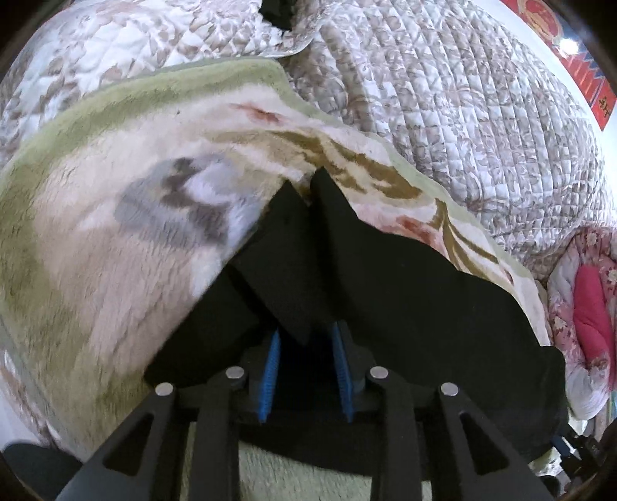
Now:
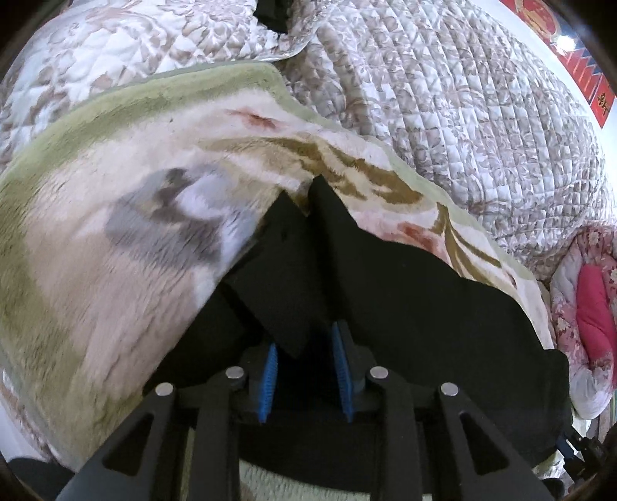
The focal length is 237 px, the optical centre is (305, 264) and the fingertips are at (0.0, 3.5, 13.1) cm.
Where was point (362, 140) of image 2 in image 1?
[363, 136]
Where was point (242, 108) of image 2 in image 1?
[247, 103]
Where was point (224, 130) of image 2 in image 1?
[229, 123]
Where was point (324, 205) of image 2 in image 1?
[326, 197]
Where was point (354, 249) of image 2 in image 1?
[354, 242]
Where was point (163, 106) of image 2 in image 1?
[171, 99]
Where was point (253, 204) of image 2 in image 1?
[259, 192]
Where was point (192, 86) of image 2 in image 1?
[199, 80]
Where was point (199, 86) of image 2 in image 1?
[206, 80]
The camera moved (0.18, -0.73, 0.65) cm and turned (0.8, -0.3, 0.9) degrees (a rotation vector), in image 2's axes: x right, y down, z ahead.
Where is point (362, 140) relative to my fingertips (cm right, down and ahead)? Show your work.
Match in image 1: (363, 136)
Lens distortion: too large to triangulate
Estimated depth ≈ 27.4 cm
Right of the camera ≈ 7.6 cm
Down from the camera ≈ -16.3 cm
Offset = (right, down, depth) - fingertips = (7.6, -16.3, 27.4) - (0.0, 3.5, 13.1) = (7.6, -19.8, 14.3) cm
Is that point where the fingertips would close? no
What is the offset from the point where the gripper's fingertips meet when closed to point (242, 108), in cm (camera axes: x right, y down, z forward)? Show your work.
Match in image 1: (247, 103)
Lens distortion: too large to triangulate
Estimated depth ≈ 22.5 cm
Right of the camera ≈ -7.3 cm
Down from the camera ≈ -18.2 cm
Offset = (right, down, depth) - fingertips = (-7.3, -18.2, 22.5) - (0.0, 3.5, 13.1) = (-7.3, -21.7, 9.4) cm
Is that point where the fingertips would close? no
